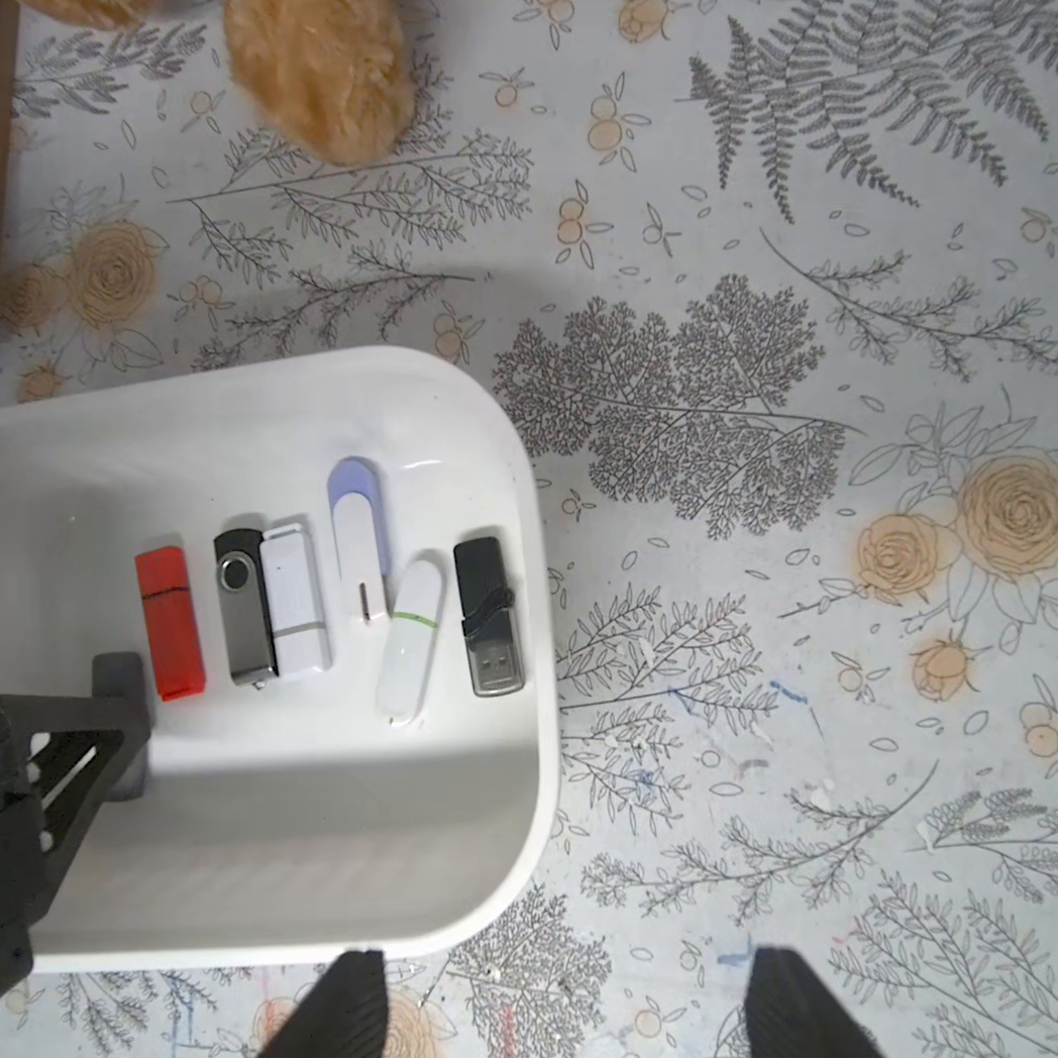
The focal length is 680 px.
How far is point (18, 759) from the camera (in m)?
0.200
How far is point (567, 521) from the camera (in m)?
0.257
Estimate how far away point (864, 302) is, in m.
0.244
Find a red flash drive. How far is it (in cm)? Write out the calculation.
Location: (162, 567)
Edge pixels: (157, 549), (183, 696)
Size in pixels = sqrt((183 - 157)**2 + (696 - 549)**2) = 149 px
Real size ~ 5.6 cm
Depth = focal length * real size / size in pixels = 680 * 5.6 / 149 = 25.6 cm
